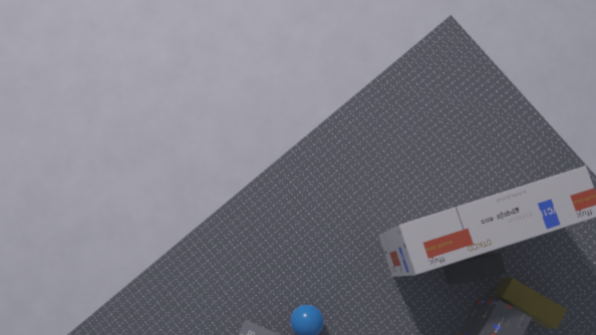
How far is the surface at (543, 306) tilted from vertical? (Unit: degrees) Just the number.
90

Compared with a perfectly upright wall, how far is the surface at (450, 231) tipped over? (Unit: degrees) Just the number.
90

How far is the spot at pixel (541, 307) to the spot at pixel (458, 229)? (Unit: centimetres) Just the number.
20.4

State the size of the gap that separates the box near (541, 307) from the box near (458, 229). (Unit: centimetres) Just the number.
4.6

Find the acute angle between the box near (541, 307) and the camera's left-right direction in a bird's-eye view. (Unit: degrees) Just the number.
30

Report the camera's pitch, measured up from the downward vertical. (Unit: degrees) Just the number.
9

